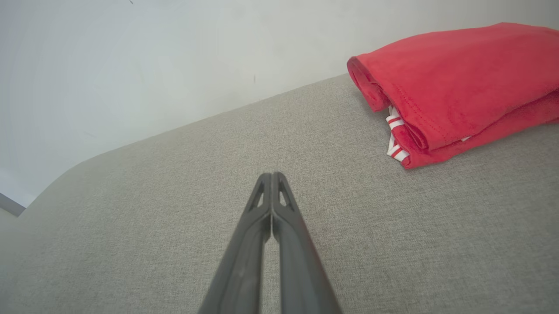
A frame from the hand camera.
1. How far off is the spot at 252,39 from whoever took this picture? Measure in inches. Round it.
Maybe 19 inches.
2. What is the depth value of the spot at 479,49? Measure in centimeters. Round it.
Roughly 18 centimeters from the viewpoint.
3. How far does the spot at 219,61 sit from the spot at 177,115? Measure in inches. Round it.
It comes to 8 inches.
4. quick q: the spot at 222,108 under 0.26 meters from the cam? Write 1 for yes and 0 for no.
0
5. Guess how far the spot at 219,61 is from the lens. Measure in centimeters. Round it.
Estimated at 53 centimeters.
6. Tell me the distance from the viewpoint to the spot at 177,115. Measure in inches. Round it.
It's about 25 inches away.
